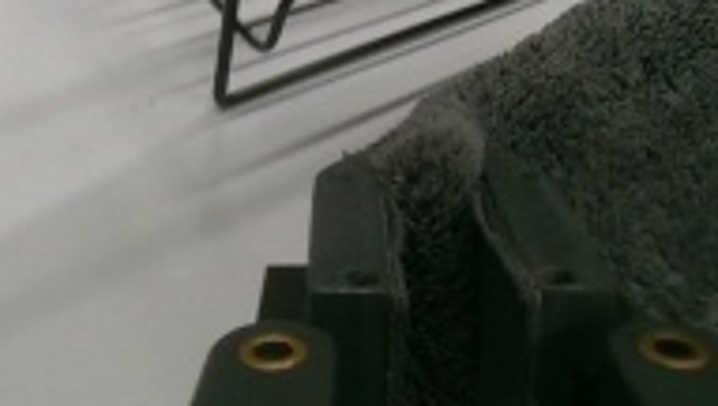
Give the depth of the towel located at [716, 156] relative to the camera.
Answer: 0.145 m
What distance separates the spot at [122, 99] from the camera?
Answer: 0.254 m
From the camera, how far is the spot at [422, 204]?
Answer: 0.095 m
